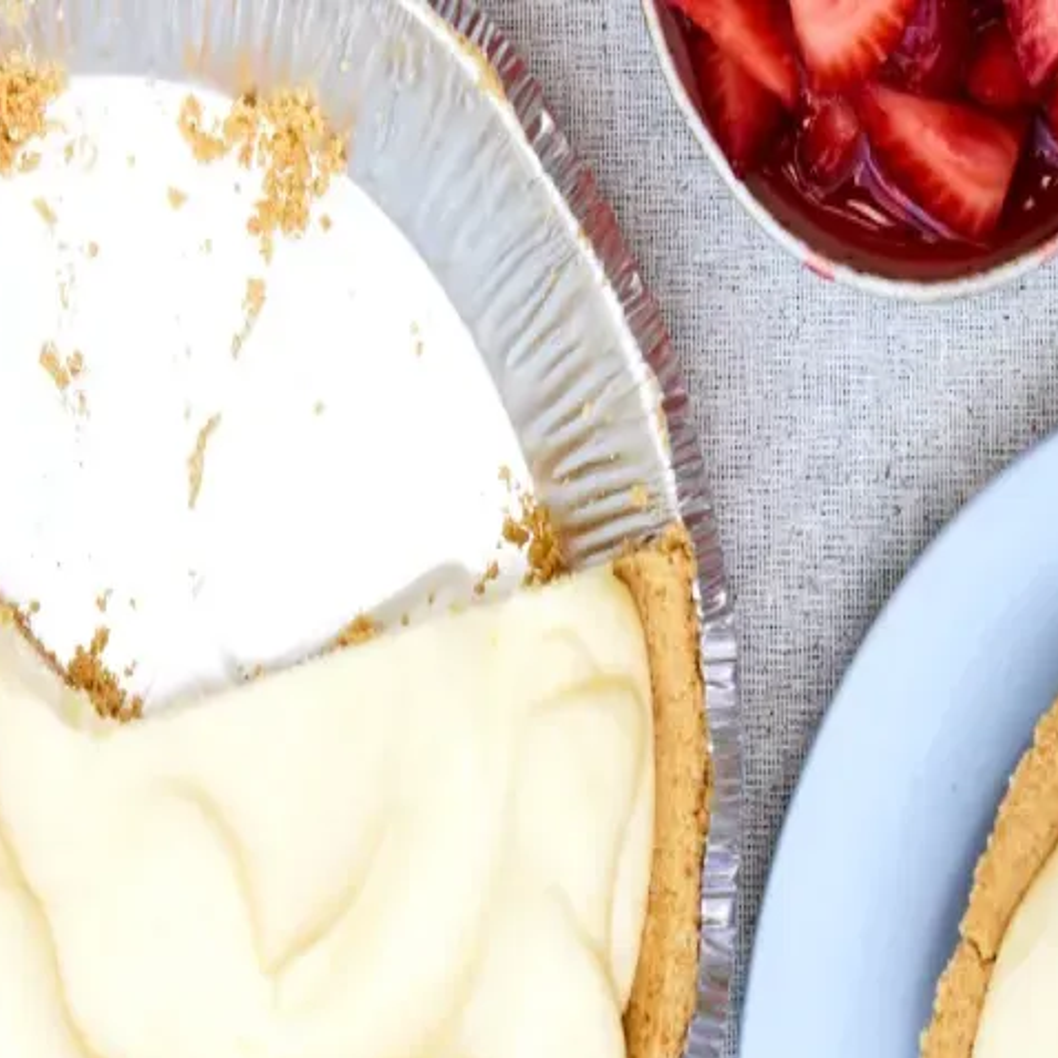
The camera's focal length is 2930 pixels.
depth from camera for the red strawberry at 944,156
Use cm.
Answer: About 48.6 centimetres
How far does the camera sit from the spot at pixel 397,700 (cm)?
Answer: About 51.6 centimetres
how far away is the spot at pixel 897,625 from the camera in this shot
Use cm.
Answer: About 51.9 centimetres
